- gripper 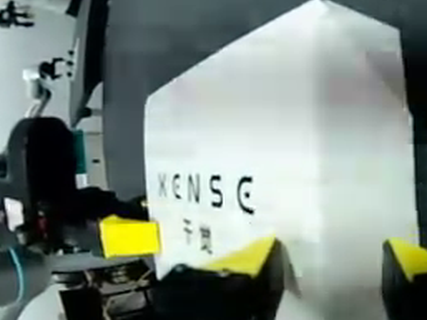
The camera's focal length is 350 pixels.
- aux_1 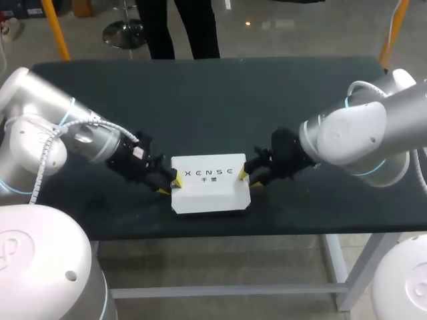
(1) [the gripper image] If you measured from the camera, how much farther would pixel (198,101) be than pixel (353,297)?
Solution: 6.9 cm.
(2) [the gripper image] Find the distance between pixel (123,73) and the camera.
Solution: 55.8 cm.
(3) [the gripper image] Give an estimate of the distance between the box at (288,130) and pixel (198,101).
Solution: 7.0 cm.
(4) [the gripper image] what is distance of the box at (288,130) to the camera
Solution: 10.1 cm.
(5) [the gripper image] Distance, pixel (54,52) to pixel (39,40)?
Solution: 18.5 cm.
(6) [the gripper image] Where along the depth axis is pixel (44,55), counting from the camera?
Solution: 271.7 cm.
